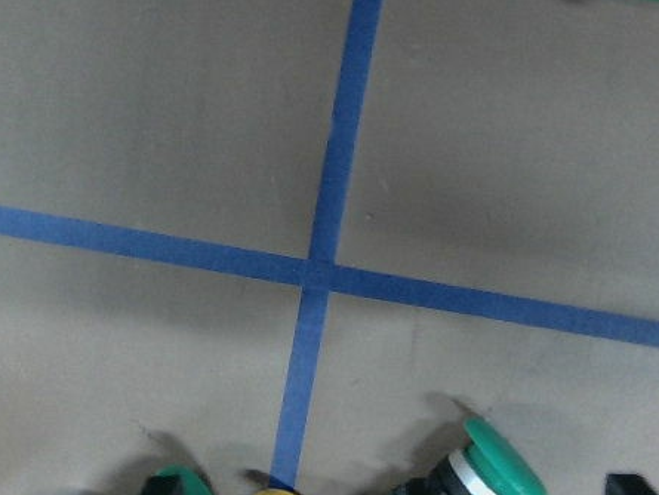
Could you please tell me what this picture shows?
It shows a plain grey surface marked with a cross of blue tape, with a few green, yellow and black items partly in view along the edges.

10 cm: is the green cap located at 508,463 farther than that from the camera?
yes

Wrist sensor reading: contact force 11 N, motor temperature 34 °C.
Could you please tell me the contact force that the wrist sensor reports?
The contact force is 11 N.

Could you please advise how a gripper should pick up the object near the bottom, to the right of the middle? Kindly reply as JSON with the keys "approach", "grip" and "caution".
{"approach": "move the camera first so the whole object is in view, then come down from above", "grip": "close gently around the sides of the body", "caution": "avoid pressing on the wide round top, as it may be a button"}

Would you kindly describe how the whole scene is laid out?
Most of the view is an empty, flat surface, split into four areas by two crossing strips. The objects sit mainly along the bottom edge, where several are cut off by the frame. Soft shadows fall beside some of them.

